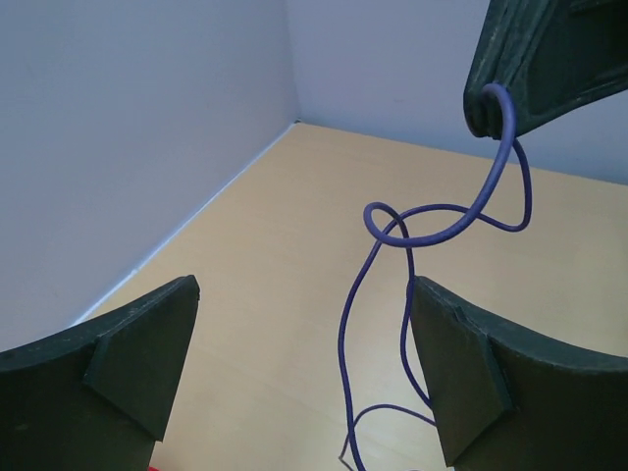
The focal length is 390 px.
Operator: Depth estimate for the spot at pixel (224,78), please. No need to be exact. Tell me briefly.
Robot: Depth: 703 millimeters.
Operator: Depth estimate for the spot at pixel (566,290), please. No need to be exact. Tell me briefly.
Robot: Depth: 541 millimeters.
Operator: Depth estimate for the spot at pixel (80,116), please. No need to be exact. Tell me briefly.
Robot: Depth: 497 millimeters.
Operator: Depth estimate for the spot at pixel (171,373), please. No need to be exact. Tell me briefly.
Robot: Depth: 123 millimeters.
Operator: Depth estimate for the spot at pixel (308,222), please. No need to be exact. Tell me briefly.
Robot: Depth: 694 millimeters.
